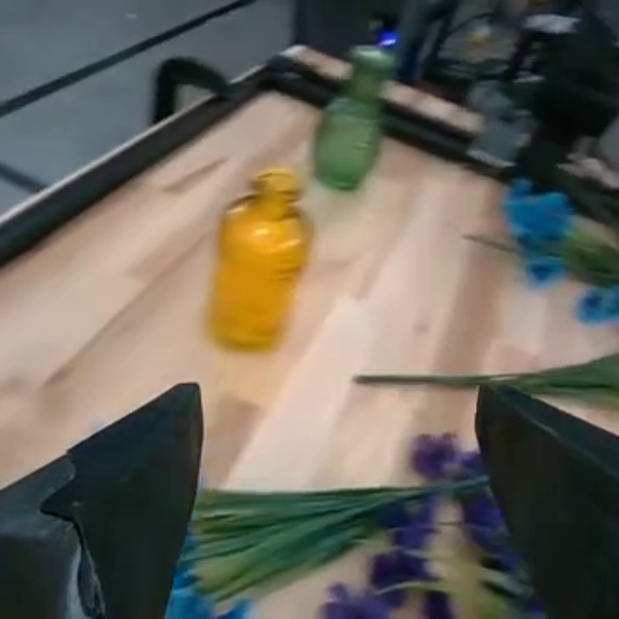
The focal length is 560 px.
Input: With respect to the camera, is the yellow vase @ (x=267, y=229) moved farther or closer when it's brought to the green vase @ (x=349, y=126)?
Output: farther
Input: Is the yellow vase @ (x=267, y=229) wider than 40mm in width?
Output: yes
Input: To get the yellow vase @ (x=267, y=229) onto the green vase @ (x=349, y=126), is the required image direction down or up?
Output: up
